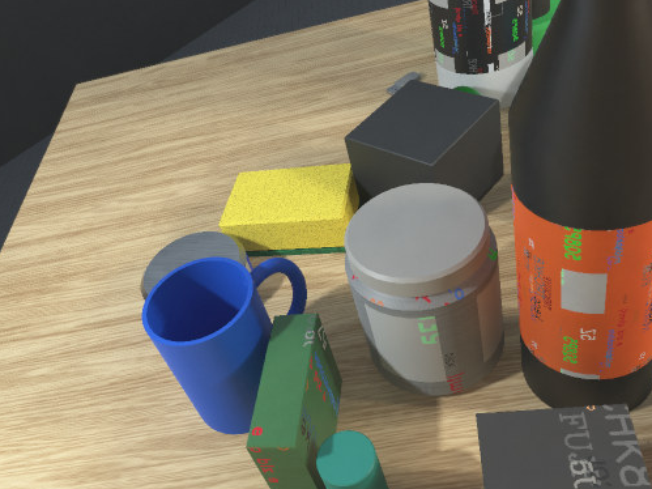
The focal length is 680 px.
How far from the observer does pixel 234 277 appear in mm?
427

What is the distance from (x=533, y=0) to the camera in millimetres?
647

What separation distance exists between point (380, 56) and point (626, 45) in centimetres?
51.6

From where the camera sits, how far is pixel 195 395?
0.41 meters

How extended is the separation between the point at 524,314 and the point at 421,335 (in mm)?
57

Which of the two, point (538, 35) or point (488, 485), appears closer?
point (488, 485)

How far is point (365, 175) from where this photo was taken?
0.54 m

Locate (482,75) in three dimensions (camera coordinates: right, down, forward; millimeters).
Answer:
(139, -150, 604)

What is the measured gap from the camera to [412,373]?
0.41m

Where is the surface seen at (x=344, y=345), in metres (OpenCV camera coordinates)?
(0.013, 0.070, 0.471)

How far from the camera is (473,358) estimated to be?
40.2 centimetres

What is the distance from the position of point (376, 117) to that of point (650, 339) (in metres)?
0.27

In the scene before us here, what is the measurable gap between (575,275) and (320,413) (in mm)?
163

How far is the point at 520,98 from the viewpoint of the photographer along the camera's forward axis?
29.2cm

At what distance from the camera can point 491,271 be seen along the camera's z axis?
1.228ft
